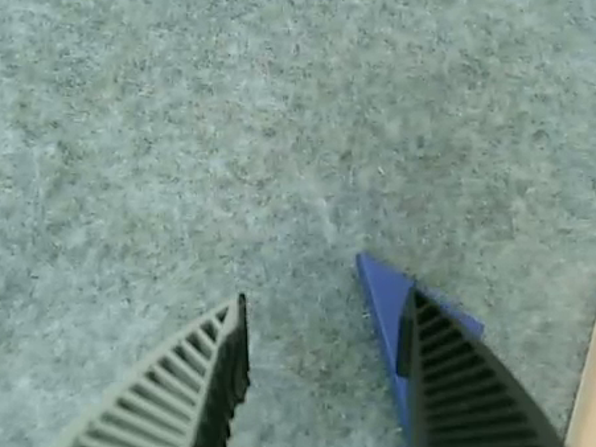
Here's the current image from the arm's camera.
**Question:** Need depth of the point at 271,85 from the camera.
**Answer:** 218 millimetres

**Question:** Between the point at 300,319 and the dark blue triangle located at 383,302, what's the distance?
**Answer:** 28 millimetres

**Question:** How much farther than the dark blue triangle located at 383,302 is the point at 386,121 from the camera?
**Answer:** 30 millimetres

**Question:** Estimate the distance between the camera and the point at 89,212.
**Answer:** 194 millimetres

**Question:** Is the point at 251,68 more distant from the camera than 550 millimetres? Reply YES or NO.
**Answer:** NO

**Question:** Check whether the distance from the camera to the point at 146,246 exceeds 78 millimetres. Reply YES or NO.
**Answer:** YES

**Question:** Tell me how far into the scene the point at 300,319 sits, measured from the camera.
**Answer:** 195 millimetres

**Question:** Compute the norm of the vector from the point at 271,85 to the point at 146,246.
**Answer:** 74 millimetres

